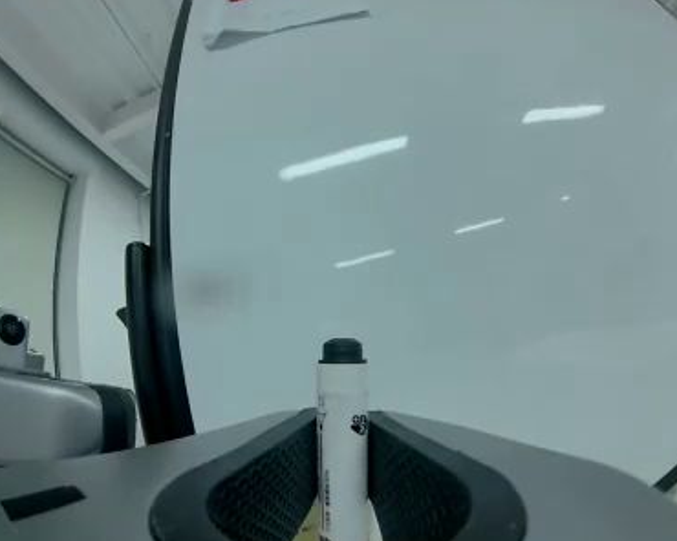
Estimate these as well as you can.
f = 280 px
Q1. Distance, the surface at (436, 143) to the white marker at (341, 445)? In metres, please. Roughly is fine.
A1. ~0.21 metres.

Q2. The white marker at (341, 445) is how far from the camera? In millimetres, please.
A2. ~87 millimetres.

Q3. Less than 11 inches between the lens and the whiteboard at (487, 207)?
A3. Yes.

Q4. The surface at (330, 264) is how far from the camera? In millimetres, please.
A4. ~187 millimetres.

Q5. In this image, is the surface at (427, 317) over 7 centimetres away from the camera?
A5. Yes.

